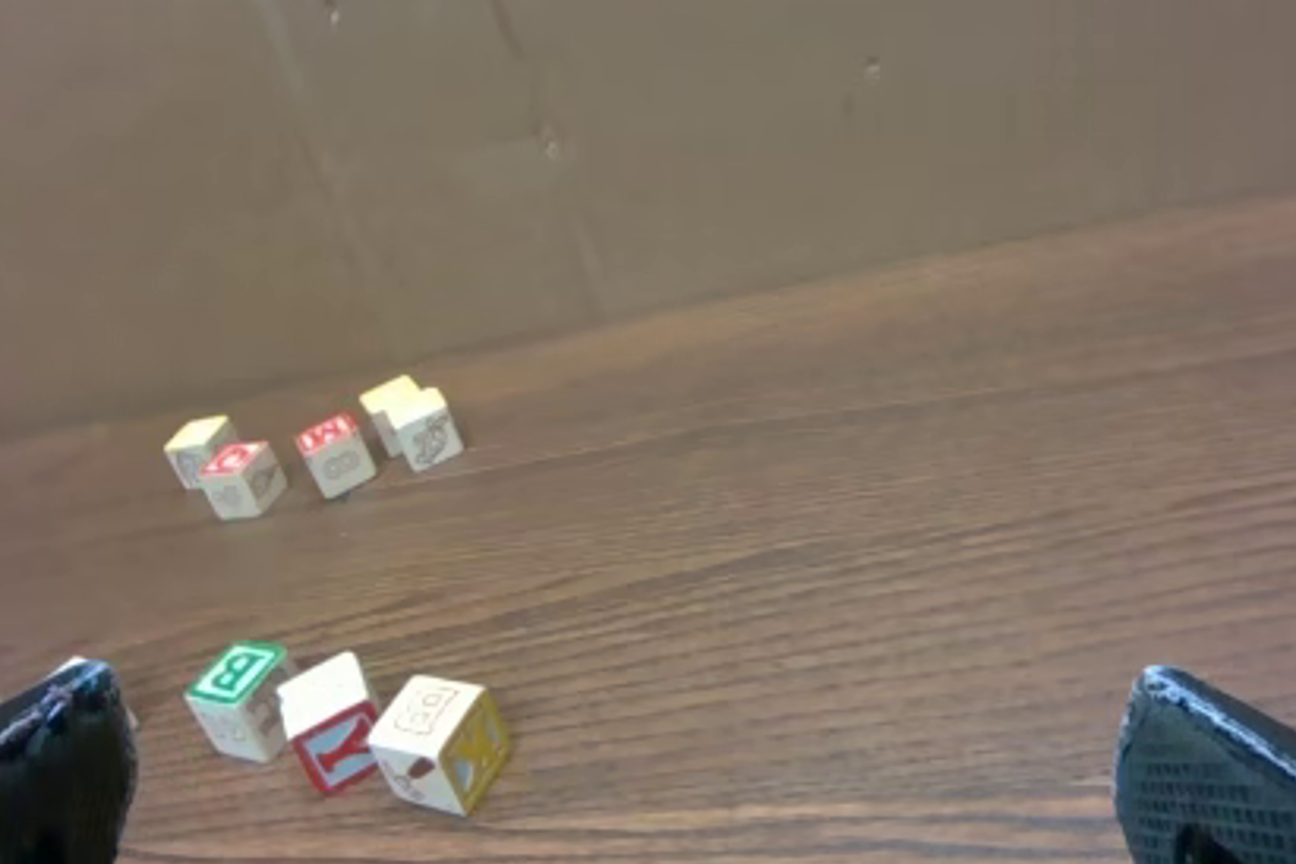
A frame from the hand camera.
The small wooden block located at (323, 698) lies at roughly 14in from the camera.
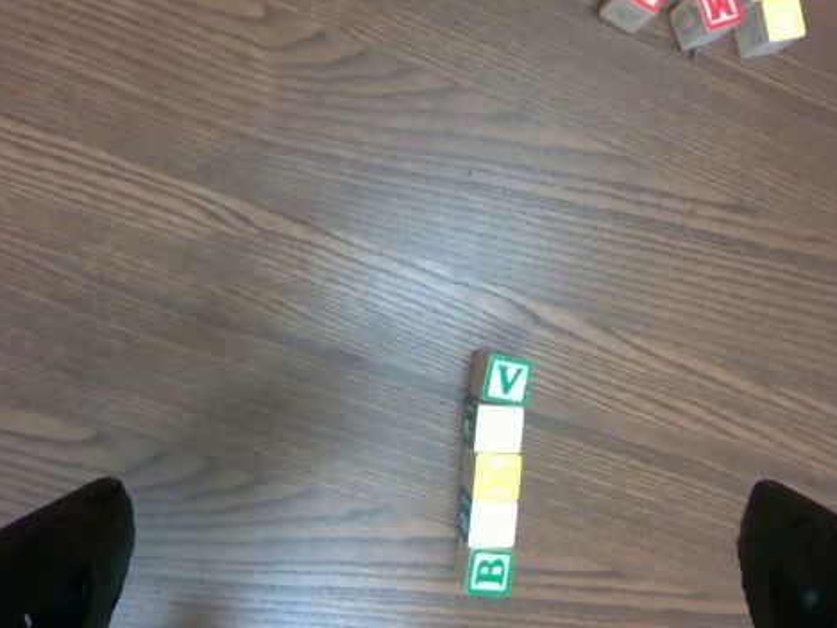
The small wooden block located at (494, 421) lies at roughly 14in from the camera.
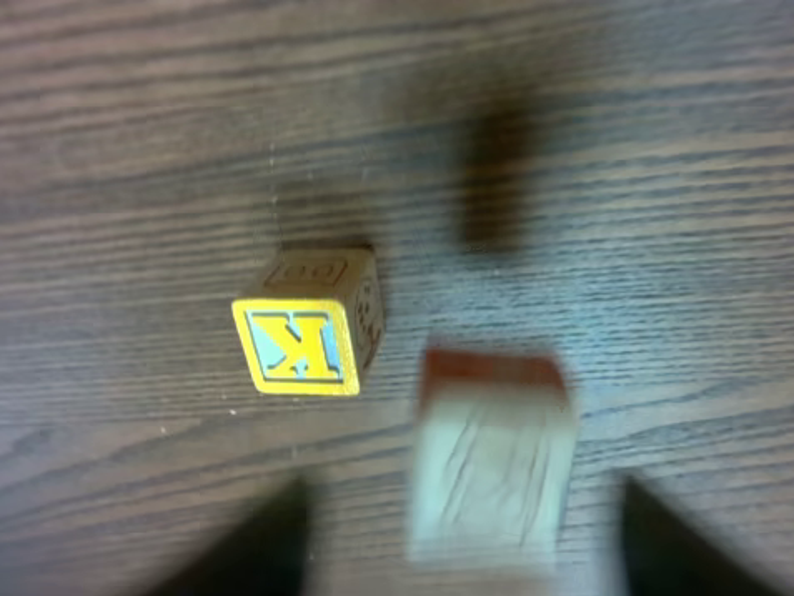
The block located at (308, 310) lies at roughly 5in from the camera.
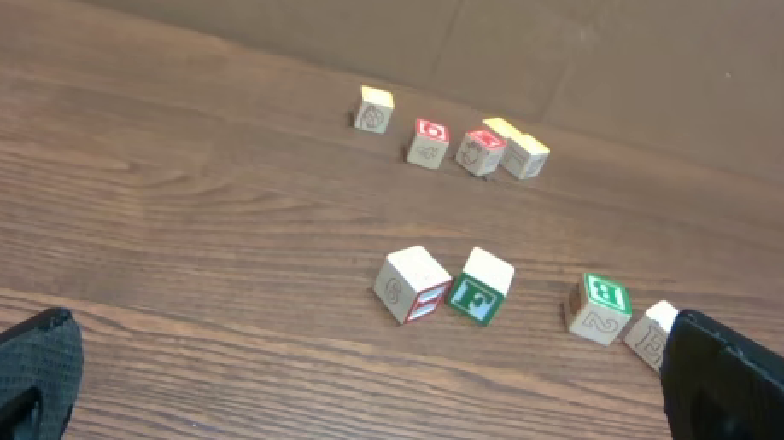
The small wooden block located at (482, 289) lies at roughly 13in from the camera.
